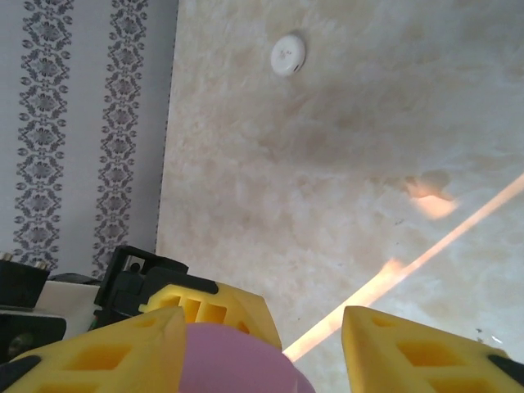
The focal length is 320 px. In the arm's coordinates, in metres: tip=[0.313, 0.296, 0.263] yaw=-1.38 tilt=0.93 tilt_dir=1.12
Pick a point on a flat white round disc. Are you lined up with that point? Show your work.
Flat white round disc: pixel (287, 53)
Where the gripper would land if it went straight down: (485, 251)
Offset right in the image ≈ -0.193 m
Offset up in the image ≈ 0.231 m
Image right, in the arm's axes = (cos(yaw), sin(yaw)) = (cos(-1.38), sin(-1.38)) = (0.190, -0.982)
Image up, in the arm's axes = (-sin(yaw), cos(yaw)) = (0.982, 0.190)
Move = offset right × image right + offset up × image up = -0.193 × (0.190, -0.982) + 0.231 × (0.982, 0.190) = (0.190, 0.233) m
New position = tip + move = (0.313, 0.296) + (0.190, 0.233) = (0.503, 0.529) m
Length of the move = √(0.190² + 0.233²) = 0.301 m
Lined up (within 0.02 m)? 0.301 ≥ 0.02, so no
